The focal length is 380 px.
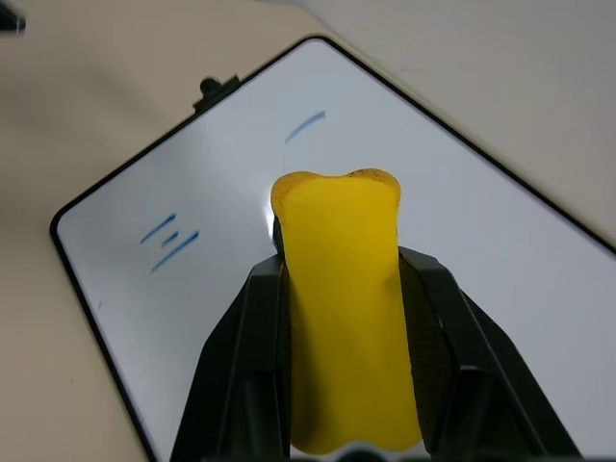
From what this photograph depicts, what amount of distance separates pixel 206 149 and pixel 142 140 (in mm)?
45

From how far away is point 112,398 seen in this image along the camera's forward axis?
169 millimetres

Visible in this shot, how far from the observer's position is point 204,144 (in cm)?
21.4

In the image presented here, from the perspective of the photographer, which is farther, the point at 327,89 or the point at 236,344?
the point at 327,89

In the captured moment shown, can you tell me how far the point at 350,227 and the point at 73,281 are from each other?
165 mm

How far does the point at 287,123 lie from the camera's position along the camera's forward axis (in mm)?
211

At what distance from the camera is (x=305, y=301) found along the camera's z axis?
3.48 inches

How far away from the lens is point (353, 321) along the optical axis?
0.088 metres

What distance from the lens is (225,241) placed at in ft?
0.621

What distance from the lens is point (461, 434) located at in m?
0.066

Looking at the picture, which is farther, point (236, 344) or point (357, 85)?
point (357, 85)

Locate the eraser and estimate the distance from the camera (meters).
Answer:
[342,309], 0.088 meters

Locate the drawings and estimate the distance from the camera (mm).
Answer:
(170,240), 194 mm

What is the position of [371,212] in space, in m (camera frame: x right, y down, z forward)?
(0.017, -0.005, 0.094)

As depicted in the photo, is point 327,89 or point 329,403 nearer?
point 329,403

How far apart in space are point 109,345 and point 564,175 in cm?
22.9

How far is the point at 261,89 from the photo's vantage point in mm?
223

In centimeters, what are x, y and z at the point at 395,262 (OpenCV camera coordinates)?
(2.3, 0.8, 9.3)

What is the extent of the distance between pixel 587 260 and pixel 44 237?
10.60 inches
